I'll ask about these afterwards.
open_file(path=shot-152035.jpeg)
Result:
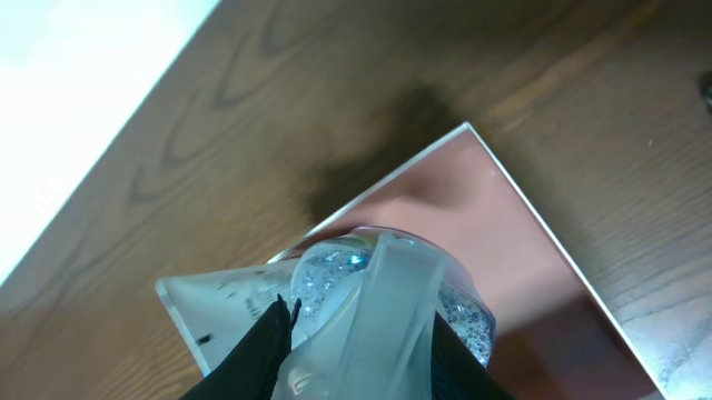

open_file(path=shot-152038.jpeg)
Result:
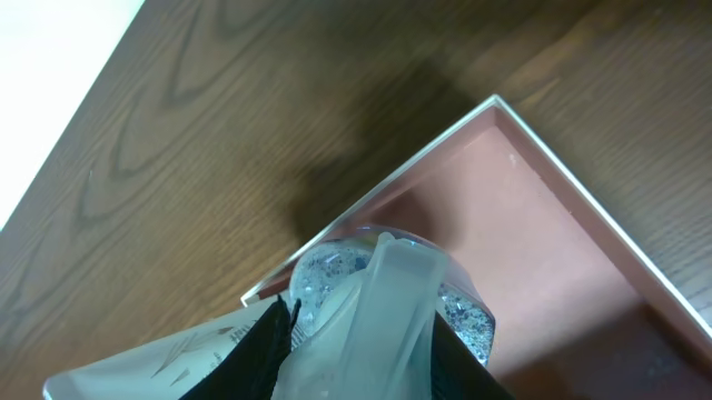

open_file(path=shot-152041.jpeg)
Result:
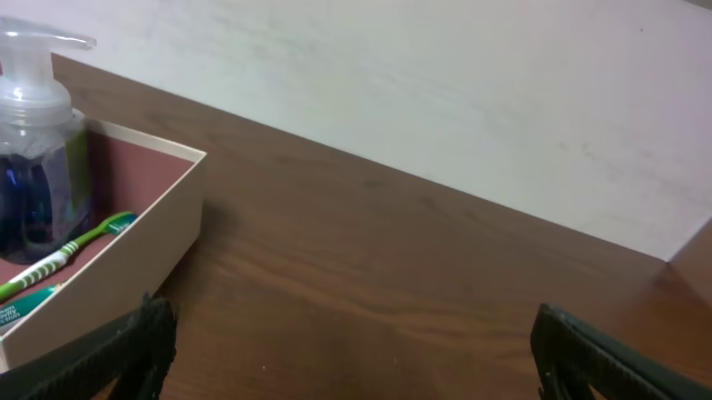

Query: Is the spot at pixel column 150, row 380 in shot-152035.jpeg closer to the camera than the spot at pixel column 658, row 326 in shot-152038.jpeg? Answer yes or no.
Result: No
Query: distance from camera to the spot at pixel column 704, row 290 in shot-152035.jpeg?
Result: Roughly 0.253 m
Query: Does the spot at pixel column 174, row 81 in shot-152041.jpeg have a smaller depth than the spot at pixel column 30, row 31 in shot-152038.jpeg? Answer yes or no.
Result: No
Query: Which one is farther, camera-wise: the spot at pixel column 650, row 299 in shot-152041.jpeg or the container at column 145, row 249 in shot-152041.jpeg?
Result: The spot at pixel column 650, row 299 in shot-152041.jpeg
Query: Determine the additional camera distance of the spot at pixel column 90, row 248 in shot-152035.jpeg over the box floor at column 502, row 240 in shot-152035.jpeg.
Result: Roughly 0.236 m
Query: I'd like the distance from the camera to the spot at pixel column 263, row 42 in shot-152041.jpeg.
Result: Roughly 0.552 m
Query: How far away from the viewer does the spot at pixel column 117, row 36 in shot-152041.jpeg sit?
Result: Roughly 0.580 m
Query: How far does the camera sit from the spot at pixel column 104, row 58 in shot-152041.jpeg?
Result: Roughly 0.602 m
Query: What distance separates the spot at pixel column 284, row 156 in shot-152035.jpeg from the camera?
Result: Roughly 0.400 m
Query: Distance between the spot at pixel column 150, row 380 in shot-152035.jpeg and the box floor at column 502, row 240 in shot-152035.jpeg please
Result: Roughly 0.487 m
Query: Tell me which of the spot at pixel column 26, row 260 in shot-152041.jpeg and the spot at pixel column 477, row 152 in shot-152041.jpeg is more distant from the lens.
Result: The spot at pixel column 477, row 152 in shot-152041.jpeg
